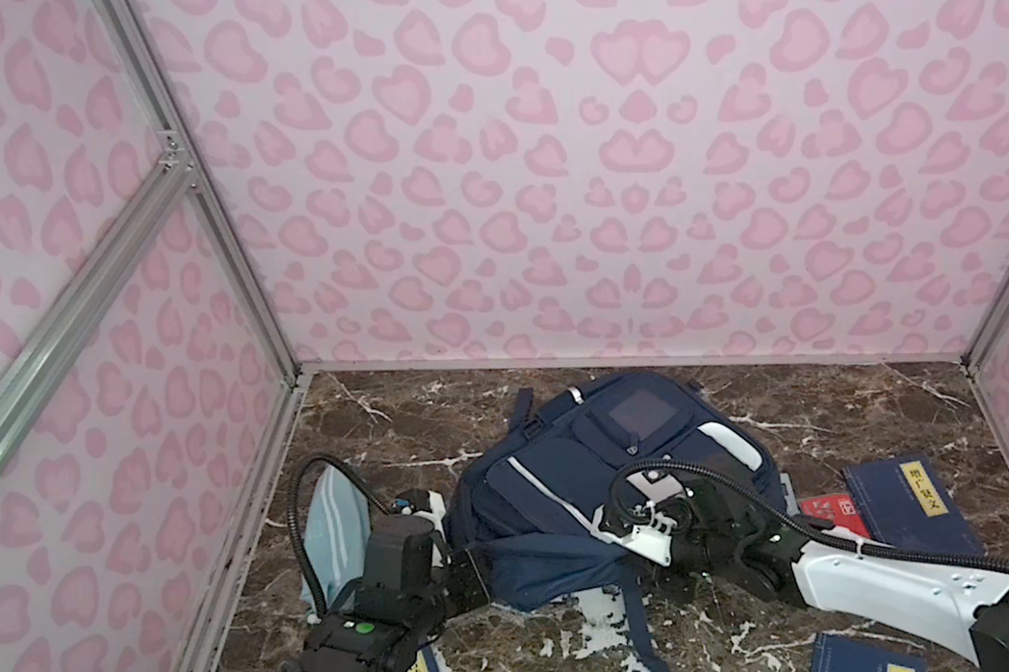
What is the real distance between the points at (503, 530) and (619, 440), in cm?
25.3
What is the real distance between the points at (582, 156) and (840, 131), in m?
0.348
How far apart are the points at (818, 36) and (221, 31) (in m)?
0.716
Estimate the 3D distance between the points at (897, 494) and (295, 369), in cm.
100.6
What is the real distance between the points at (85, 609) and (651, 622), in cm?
65.4
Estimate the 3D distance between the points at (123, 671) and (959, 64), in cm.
126.0
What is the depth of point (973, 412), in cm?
115.9
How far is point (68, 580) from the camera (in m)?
0.774
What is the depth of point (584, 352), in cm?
125.6
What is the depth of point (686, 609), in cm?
94.6
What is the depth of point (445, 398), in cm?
118.4
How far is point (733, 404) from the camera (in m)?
1.178
